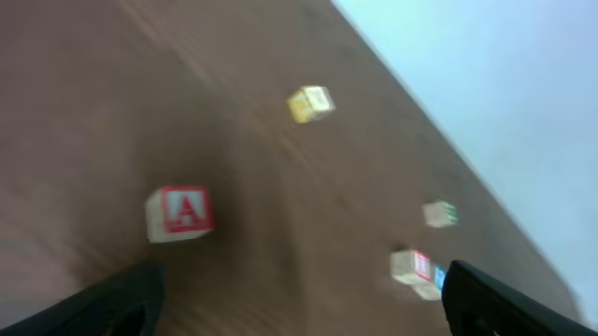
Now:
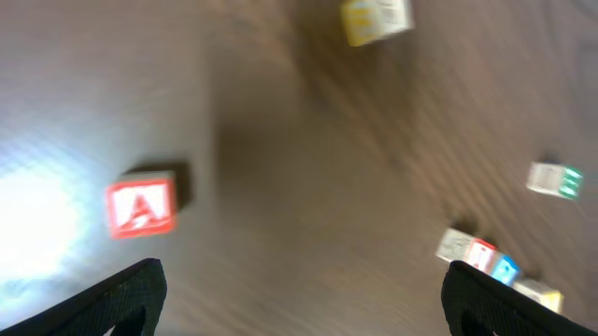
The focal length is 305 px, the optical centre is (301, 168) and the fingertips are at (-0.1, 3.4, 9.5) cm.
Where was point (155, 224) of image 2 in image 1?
[197, 224]
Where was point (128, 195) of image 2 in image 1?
[177, 194]
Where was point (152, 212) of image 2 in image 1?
[194, 213]
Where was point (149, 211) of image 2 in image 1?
[192, 212]
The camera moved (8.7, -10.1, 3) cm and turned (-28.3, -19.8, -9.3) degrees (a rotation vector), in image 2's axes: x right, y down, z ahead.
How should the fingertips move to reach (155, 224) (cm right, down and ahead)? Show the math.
Same point in image 1: (197, 224)
Lens distortion: small
With the camera's turn undone = (197, 224) rotated by (28.3, 19.8, 9.3) degrees = (311, 61)
Parallax in y = 61 − 224 = -163 px
Pixels from centre = 61 − 168 = -107 px
Depth = (focal length × move down − pixels from centre × move ahead) / parallax = (305 × (-10.1) − (-107) × 3) / (-163) = (-3080.5 − (-321)) / (-163) = -2759.5 / (-163) = 16.9 cm
Right of the camera = (x − centre x) × depth / focal length = (155 − 301) × 16.9 / 305 = -8.1 cm
Down from the camera = (y − centre y) × depth / focal length = (224 − 168) × 16.9 / 305 = 3.1 cm
From the fingertips = (right, down, depth) − fingertips = (-8.1, 3.1, 16.9) − (-0.1, 3.4, 9.5) = (-8.0, -0.3, 7.4) cm
Between the fingers? no
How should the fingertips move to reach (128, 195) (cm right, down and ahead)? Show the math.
Same point in image 1: (177, 194)
Lens distortion: small
With the camera's turn undone = (177, 194) rotated by (28.3, 19.8, 9.3) degrees = (294, 26)
Parallax in y = 26 − 195 = -169 px
Pixels from centre = 26 − 168 = -142 px
Depth = (focal length × move down − pixels from centre × move ahead) / parallax = (305 × (-10.1) − (-142) × 3) / (-169) = (-3080.5 − (-426)) / (-169) = -2654.5 / (-169) = 15.7 cm
Right of the camera = (x − centre x) × depth / focal length = (128 − 301) × 15.7 / 305 = -8.9 cm
Down from the camera = (y − centre y) × depth / focal length = (195 − 168) × 15.7 / 305 = 1.4 cm
From the fingertips = (right, down, depth) − fingertips = (-8.9, 1.4, 15.7) − (-0.1, 3.4, 9.5) = (-8.8, -2.0, 6.2) cm
Between the fingers? no
